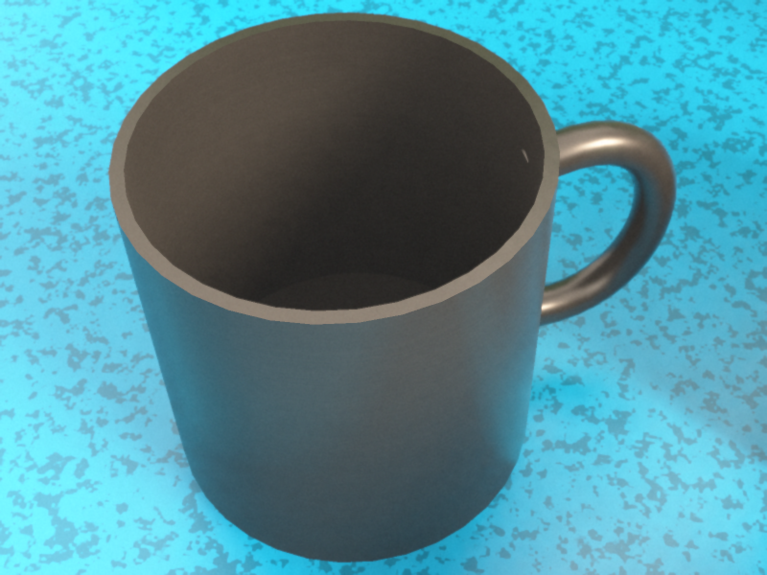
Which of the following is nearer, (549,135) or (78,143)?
(549,135)

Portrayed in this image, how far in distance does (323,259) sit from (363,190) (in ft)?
0.093

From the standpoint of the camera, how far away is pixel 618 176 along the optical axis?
349mm

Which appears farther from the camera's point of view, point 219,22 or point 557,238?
point 219,22

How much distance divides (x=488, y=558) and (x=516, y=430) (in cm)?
3.1

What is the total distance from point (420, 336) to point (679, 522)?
103 mm

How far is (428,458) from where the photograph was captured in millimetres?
241

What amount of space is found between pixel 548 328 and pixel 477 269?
0.110 metres

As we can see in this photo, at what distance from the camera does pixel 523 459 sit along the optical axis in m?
0.286

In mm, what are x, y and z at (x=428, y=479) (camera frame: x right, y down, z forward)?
(10, 42, 247)

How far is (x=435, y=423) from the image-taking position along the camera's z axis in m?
0.232

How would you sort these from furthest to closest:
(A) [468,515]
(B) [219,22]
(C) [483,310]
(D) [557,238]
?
1. (B) [219,22]
2. (D) [557,238]
3. (A) [468,515]
4. (C) [483,310]

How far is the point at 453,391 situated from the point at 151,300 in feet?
0.202

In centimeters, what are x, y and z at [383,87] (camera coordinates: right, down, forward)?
(0.0, -4.7, 26.9)

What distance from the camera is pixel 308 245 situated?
31.0cm

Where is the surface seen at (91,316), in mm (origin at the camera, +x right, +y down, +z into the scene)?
(-81, 8, 319)

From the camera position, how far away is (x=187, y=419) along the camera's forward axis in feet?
0.827

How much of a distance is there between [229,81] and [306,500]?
9.5 centimetres

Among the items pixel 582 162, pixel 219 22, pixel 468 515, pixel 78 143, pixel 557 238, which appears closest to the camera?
pixel 582 162

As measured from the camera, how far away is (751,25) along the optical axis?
0.396 metres

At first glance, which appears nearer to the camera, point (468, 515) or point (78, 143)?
point (468, 515)

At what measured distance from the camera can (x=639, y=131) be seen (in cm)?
25.1

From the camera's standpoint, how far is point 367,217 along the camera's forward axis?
0.304 metres
